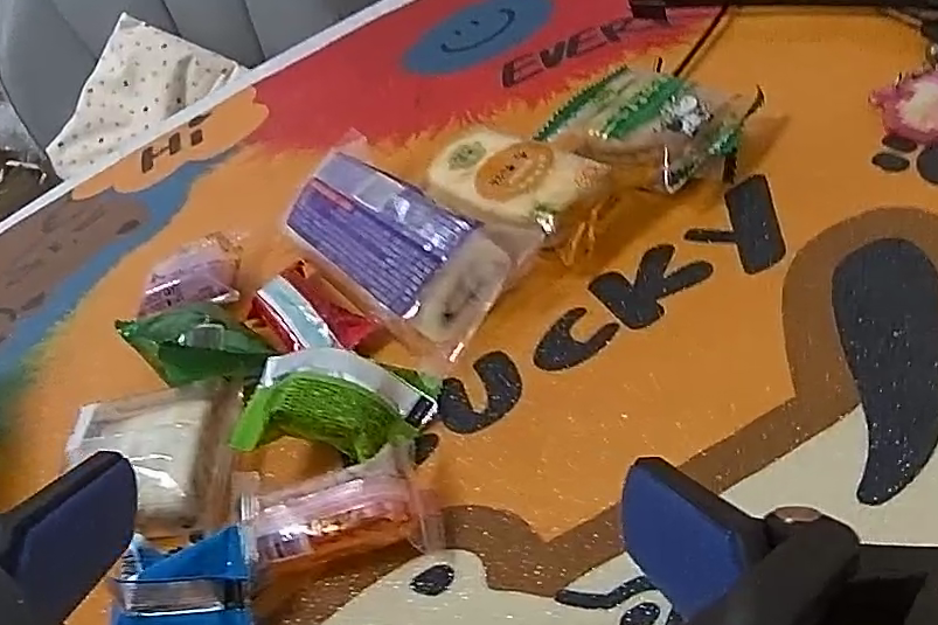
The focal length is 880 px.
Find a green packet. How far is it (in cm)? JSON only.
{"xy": [193, 346], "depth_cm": 31.5}
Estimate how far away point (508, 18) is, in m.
0.503
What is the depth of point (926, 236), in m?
0.238
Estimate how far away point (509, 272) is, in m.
0.297
